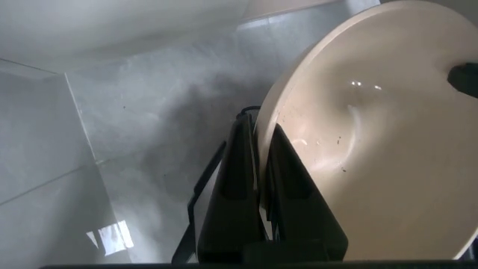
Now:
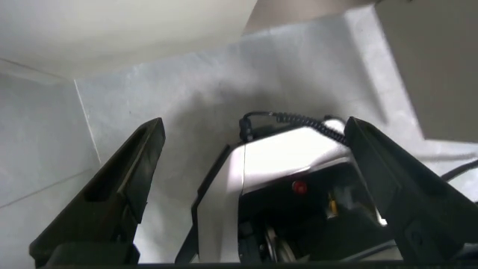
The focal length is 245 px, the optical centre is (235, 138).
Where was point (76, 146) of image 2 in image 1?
[69, 143]
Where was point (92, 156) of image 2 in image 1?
[86, 152]
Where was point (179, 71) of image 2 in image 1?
[174, 63]
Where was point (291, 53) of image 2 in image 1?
[291, 42]
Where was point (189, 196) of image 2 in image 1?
[186, 192]
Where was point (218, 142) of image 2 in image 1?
[216, 136]
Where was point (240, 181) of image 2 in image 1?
hidden
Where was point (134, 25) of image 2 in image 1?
[121, 15]
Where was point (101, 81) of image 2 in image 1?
[93, 74]
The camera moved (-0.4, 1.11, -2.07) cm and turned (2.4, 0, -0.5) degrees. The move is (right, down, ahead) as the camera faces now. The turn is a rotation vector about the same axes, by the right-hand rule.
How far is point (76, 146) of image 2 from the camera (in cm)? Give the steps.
Same point in image 1: (69, 143)
Lens distortion: small
With the camera's turn undone = (69, 143) rotated by (-2.4, 0, 0.5) degrees = (69, 152)
Parallax in x = 69 - 76 = -7 px, too small to triangulate
Depth ≈ 58.8 cm
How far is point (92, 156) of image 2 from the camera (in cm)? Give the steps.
Same point in image 1: (86, 152)
Lens distortion: small
With the camera's turn undone = (86, 152) rotated by (-2.4, 0, 0.5) degrees = (85, 161)
Parallax in x = 85 - 92 = -7 px, too small to triangulate
Depth ≈ 64.8 cm
